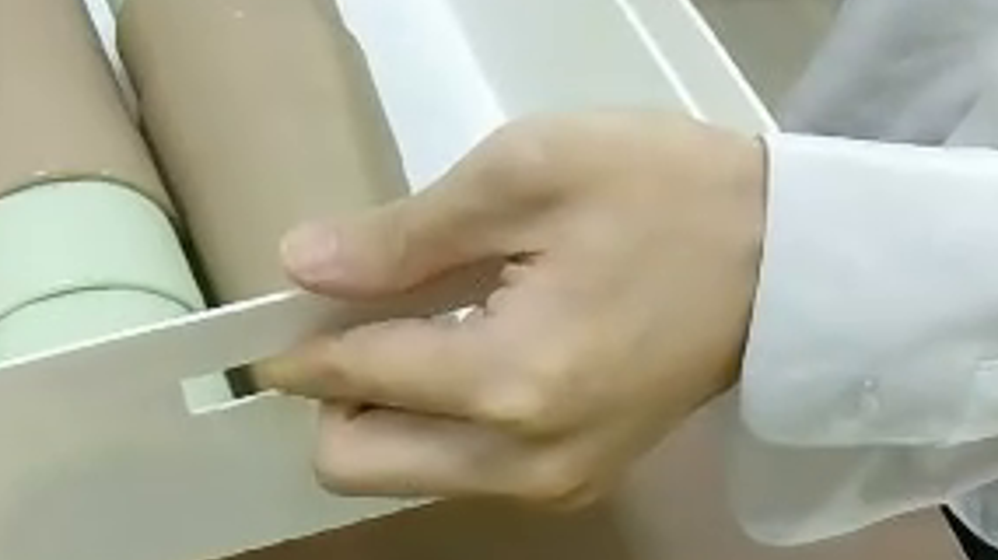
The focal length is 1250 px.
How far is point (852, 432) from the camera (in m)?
0.319
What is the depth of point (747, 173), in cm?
29.5
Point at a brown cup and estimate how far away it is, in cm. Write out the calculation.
Position in the image: (257, 99)
Edges: (156, 148), (367, 63)
Size in the image = √((367 - 156)² + (148 - 63)²) = 227 px
Real size ≈ 7.7 cm
Depth = focal length · real size / size in the image = 1250 · 7.7 / 227 = 42.4 cm
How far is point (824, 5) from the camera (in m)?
2.326
